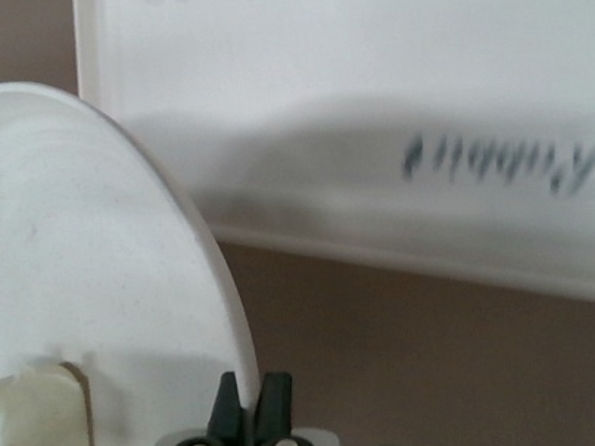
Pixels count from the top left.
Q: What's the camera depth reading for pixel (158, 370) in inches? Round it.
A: about 8 inches
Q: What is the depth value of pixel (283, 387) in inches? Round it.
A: about 6 inches
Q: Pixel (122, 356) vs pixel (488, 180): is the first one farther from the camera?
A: no
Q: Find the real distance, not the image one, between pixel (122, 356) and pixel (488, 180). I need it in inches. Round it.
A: about 6 inches
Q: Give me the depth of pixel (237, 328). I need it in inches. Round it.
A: about 6 inches
